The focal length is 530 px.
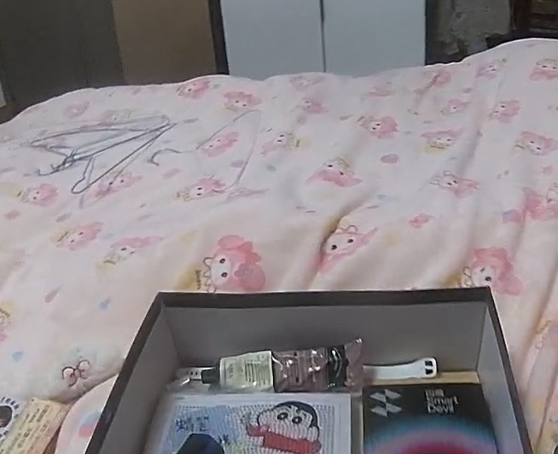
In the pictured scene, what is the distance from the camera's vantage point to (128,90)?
1.332 m

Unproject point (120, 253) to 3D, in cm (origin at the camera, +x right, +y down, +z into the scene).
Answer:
(-21.6, 3.0, 69.5)

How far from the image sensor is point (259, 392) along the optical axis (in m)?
0.429

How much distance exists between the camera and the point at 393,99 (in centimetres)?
107.4

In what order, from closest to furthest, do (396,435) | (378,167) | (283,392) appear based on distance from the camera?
1. (396,435)
2. (283,392)
3. (378,167)

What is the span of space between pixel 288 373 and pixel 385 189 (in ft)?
1.280

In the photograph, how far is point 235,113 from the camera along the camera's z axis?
113.1 centimetres

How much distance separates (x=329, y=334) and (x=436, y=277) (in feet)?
0.540

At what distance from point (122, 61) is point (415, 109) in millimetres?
1613

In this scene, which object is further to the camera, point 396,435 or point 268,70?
point 268,70

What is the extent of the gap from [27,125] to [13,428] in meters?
1.083

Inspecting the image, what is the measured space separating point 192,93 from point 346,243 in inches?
29.97

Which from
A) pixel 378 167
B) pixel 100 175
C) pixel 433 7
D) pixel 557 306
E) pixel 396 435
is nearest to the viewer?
pixel 396 435

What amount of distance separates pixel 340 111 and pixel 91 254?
22.75 inches

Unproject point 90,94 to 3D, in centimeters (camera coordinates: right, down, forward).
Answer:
(-53.4, -37.4, 137.3)

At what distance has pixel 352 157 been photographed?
0.852 metres

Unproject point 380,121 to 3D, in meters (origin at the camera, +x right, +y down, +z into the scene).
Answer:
(0.189, -0.204, 0.983)

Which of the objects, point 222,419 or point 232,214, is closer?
point 222,419

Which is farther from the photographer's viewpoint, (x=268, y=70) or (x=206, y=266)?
(x=268, y=70)

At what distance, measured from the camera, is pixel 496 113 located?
91.6 cm

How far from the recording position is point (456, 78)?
116.0 centimetres

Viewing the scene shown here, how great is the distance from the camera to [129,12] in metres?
2.070

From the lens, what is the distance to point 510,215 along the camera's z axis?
24.25 inches
